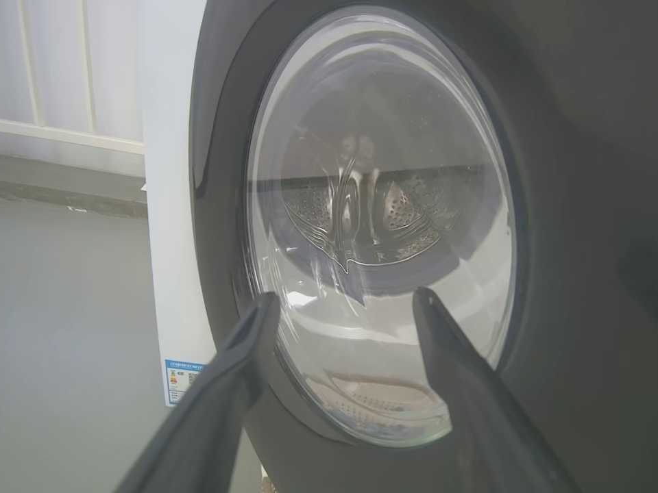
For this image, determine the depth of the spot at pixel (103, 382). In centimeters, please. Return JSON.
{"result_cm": 64.0}
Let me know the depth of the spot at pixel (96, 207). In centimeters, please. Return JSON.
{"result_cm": 116.3}
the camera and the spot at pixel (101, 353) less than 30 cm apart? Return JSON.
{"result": false}
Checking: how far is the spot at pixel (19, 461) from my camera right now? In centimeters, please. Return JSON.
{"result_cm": 52.4}
